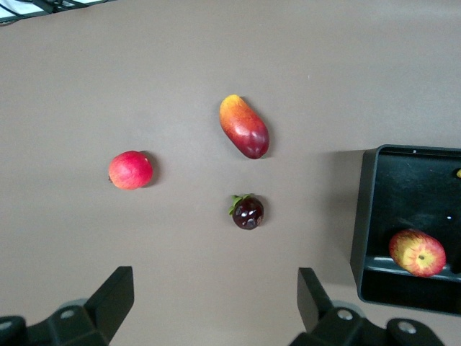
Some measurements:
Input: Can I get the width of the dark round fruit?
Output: Close to 2.3 inches.
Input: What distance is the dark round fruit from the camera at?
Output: Roughly 19.5 inches.
